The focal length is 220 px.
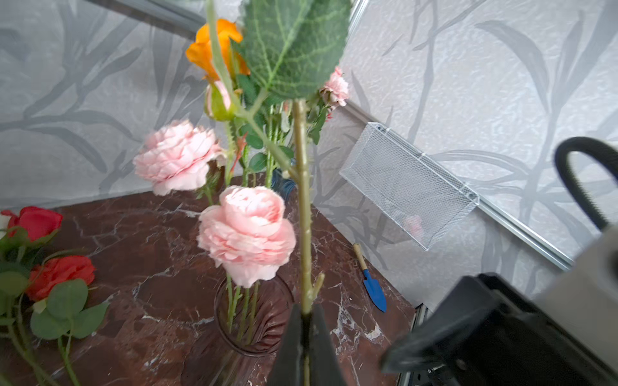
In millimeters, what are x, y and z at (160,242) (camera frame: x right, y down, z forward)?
(-322, 103, 473)

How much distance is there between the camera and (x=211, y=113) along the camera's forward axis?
0.599 feet

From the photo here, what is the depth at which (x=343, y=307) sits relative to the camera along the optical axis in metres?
0.58

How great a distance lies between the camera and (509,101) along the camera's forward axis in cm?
54.3

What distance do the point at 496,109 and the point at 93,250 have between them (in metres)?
0.95

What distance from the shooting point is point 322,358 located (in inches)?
2.52

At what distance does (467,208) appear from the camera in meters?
0.56

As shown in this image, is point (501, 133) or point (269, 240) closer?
point (269, 240)

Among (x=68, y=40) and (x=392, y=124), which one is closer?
(x=68, y=40)

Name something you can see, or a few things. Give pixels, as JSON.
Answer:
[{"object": "brown glass vase", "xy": [254, 352]}]

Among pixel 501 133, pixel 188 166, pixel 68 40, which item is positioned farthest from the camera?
pixel 501 133

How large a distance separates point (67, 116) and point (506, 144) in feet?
3.15

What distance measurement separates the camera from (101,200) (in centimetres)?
47.7

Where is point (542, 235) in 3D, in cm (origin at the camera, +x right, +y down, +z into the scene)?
(59.7, 10.2, 54.8)

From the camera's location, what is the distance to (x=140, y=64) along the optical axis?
1.362 ft

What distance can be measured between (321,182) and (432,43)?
0.54m

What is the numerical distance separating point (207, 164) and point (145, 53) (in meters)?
0.37

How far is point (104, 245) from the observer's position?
417mm
